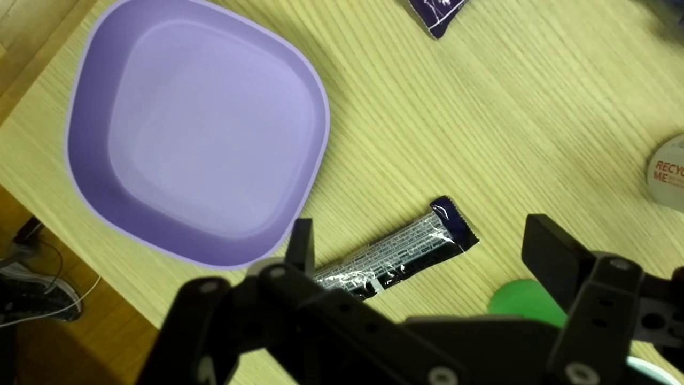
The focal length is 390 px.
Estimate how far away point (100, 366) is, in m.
1.276
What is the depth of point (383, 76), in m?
0.288
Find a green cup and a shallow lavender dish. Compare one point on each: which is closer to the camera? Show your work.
Green cup: at (526, 301), depth ≈ 27.7 cm
Shallow lavender dish: at (213, 129), depth ≈ 30.7 cm
Comparison: 27.7 < 30.7
Closer: green cup
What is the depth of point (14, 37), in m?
1.055
